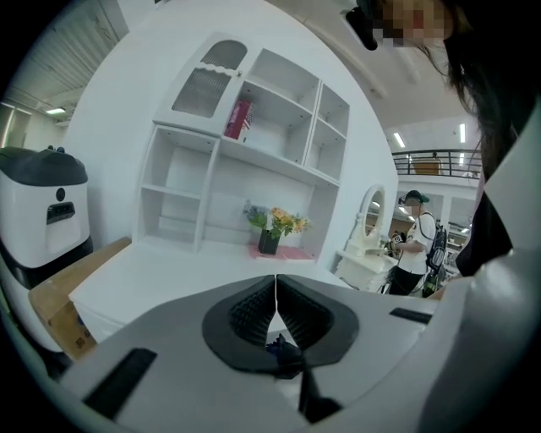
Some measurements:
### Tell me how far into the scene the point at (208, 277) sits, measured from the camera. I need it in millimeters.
~385 millimeters

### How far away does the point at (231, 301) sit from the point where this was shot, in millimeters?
~65 millimeters

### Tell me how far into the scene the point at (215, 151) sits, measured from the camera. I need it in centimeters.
~46.1 centimeters

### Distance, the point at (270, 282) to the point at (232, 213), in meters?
~0.698 meters

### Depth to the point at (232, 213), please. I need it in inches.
~29.4 inches

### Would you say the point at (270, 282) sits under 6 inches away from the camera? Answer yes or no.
Yes

